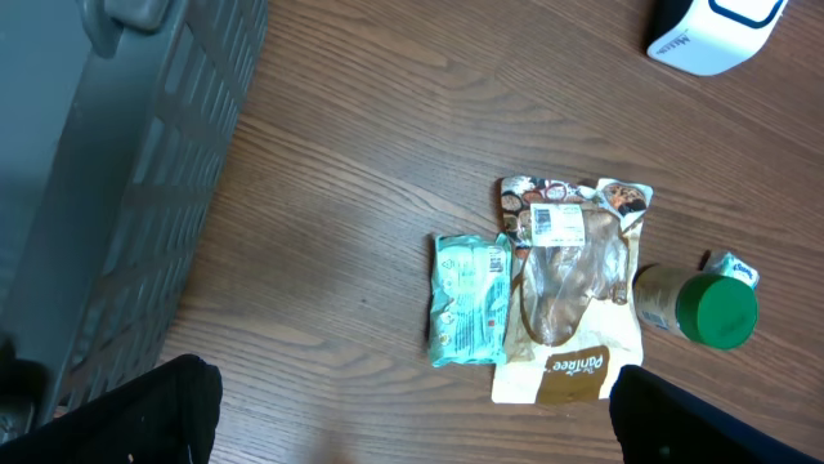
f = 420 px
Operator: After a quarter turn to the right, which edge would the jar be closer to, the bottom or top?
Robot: bottom
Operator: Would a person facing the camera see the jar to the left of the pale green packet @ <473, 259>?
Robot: yes
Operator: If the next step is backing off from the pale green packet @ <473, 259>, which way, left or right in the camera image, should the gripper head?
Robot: left
